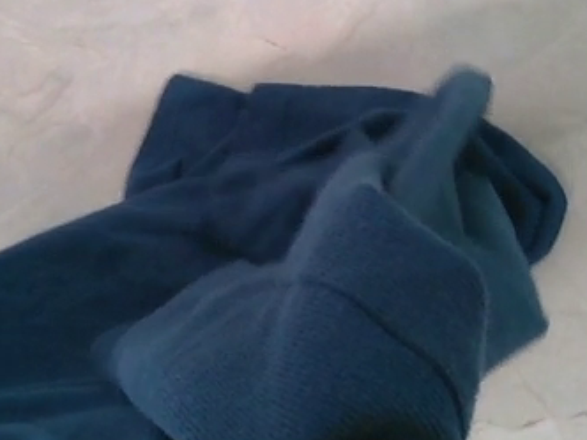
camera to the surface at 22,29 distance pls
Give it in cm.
57.5
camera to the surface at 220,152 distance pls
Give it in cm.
41.1
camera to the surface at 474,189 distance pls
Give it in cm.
29.4
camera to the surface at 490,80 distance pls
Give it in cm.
33.8
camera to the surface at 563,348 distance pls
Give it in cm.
30.0
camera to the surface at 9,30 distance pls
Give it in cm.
58.6
